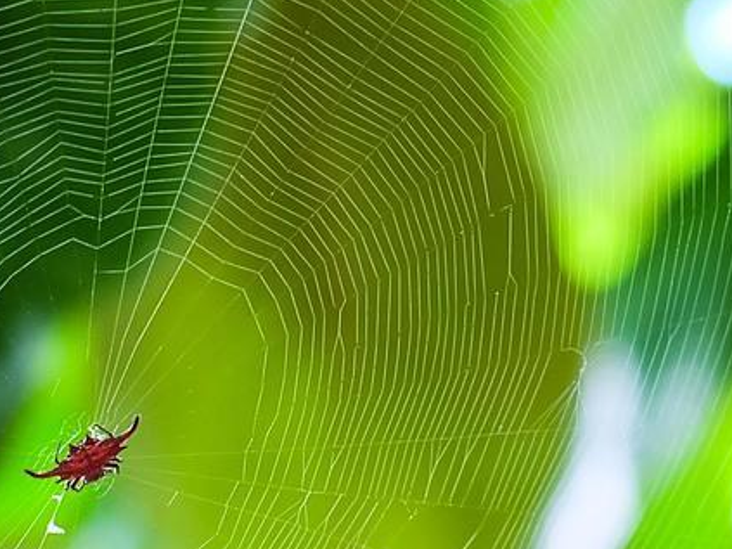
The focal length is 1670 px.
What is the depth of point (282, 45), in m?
0.141
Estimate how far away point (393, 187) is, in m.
0.148
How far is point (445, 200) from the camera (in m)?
0.143
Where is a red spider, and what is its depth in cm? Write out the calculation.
Position in the image: (90, 458)
Edge pixels: (30, 477), (142, 418)
Size in pixels = sqrt((142 - 30)**2 + (477 - 418)**2) = 127 px
Physical size ~ 1.2 cm
Depth = focal length * physical size / size in pixels = 1670 * 1.2 / 127 = 15.8 cm
